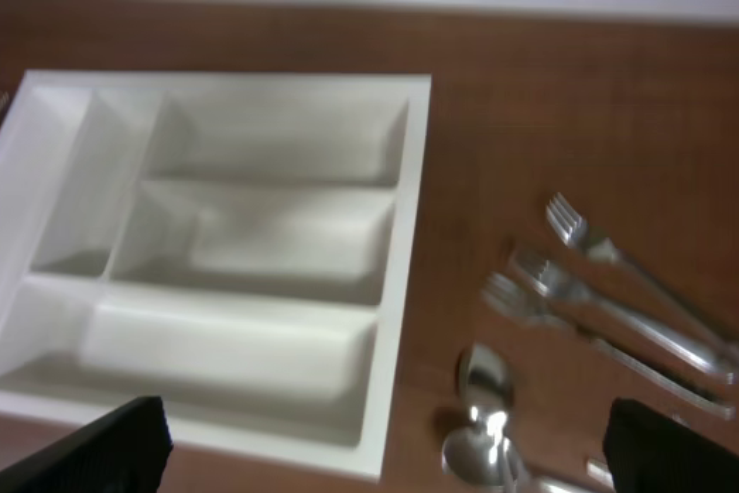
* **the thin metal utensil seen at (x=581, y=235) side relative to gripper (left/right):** right
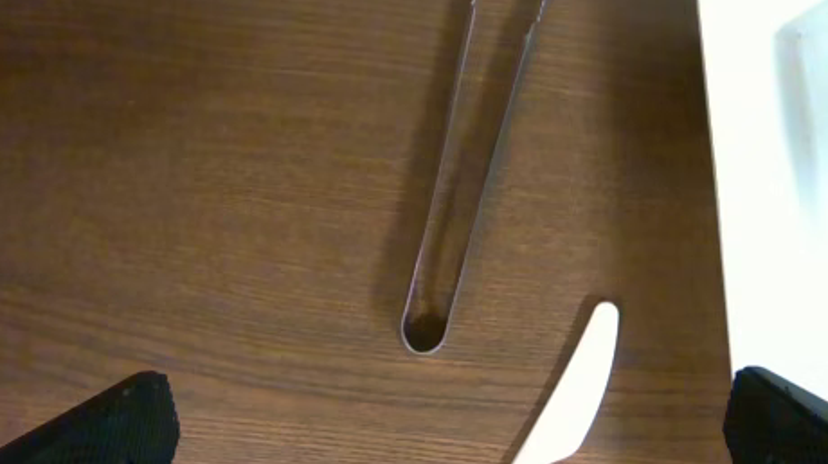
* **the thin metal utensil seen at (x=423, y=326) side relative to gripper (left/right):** left
